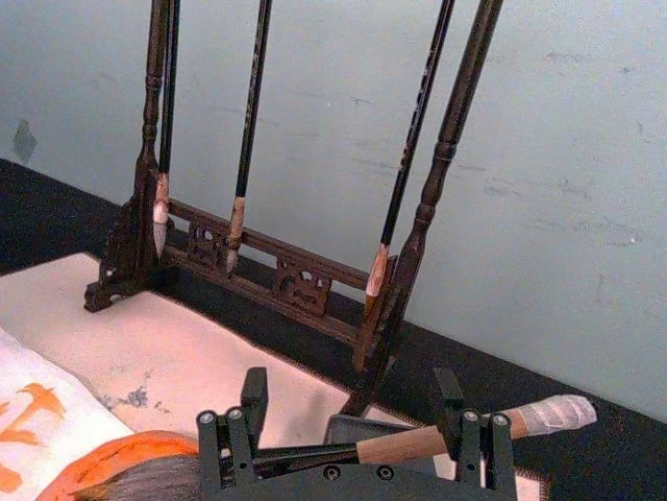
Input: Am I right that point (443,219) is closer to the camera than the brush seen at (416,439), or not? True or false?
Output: False.
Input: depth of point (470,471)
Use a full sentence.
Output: Seen from the camera, point (470,471) lies at a depth of 11.7 centimetres.
